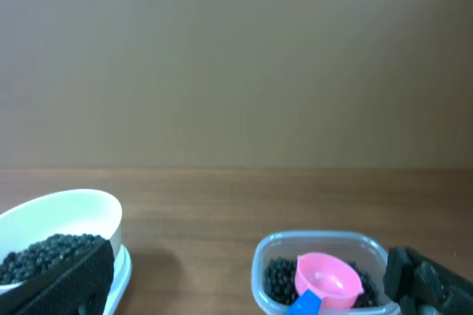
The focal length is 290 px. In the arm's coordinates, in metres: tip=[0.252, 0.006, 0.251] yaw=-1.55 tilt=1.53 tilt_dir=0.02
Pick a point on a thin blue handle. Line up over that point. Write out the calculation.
Thin blue handle: at (305, 301)
Going straight down, the gripper lands: below the image
Offset right in the image ≈ 0.047 m
Offset up in the image ≈ 0.115 m
Image right, in the arm's axes = (cos(yaw), sin(yaw)) = (cos(-1.55), sin(-1.55)) = (0.021, -1.000)
Image up, in the arm's axes = (-sin(yaw), cos(yaw)) = (1.000, 0.021)
Move = offset right × image right + offset up × image up = 0.047 × (0.021, -1.000) + 0.115 × (1.000, 0.021) = (0.116, -0.045) m
Goal = tip + move = (0.252, 0.006) + (0.116, -0.045) = (0.368, -0.039) m
Length of the move = √(0.116² + (-0.045)²) = 0.124 m
Lined up already (within 0.02 m)? 0.124 ≥ 0.02, so no
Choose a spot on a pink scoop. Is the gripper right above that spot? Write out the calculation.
Pink scoop: at (325, 276)
Going straight down, the gripper lands: below the image
Offset right in the image ≈ 0.084 m
Offset up in the image ≈ 0.178 m
Image right, in the arm's axes = (cos(yaw), sin(yaw)) = (cos(-1.55), sin(-1.55)) = (0.021, -1.000)
Image up, in the arm's axes = (-sin(yaw), cos(yaw)) = (1.000, 0.021)
Move = offset right × image right + offset up × image up = 0.084 × (0.021, -1.000) + 0.178 × (1.000, 0.021) = (0.180, -0.080) m
Goal = tip + move = (0.252, 0.006) + (0.180, -0.080) = (0.432, -0.074) m
Length of the move = √(0.180² + (-0.080)²) = 0.197 m
Lined up (within 0.02 m)? 0.197 ≥ 0.02, so no
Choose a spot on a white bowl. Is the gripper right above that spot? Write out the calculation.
White bowl: at (81, 211)
Going straight down, the gripper lands: below the image
Offset right in the image ≈ -0.256 m
Offset up in the image ≈ 0.265 m
Image right, in the arm's axes = (cos(yaw), sin(yaw)) = (cos(-1.55), sin(-1.55)) = (0.021, -1.000)
Image up, in the arm's axes = (-sin(yaw), cos(yaw)) = (1.000, 0.021)
Move = offset right × image right + offset up × image up = -0.256 × (0.021, -1.000) + 0.265 × (1.000, 0.021) = (0.260, 0.262) m
Goal = tip + move = (0.252, 0.006) + (0.260, 0.262) = (0.512, 0.268) m
Length of the move = √(0.260² + 0.262²) = 0.369 m
Lined up (within 0.02 m)? 0.369 ≥ 0.02, so no
